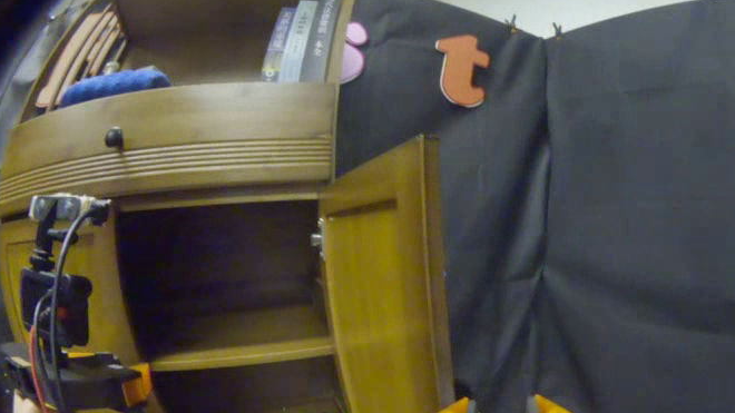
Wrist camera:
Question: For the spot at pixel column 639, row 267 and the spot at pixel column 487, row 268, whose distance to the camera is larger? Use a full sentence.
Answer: Of the pair the spot at pixel column 639, row 267 and the spot at pixel column 487, row 268, the one farther out is the spot at pixel column 487, row 268.

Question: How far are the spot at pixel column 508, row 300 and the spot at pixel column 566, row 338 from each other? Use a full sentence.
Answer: The straight-line distance between the spot at pixel column 508, row 300 and the spot at pixel column 566, row 338 is 219 mm.

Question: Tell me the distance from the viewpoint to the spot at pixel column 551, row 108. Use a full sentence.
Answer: Along the camera's viewing axis, the spot at pixel column 551, row 108 is 954 mm out.

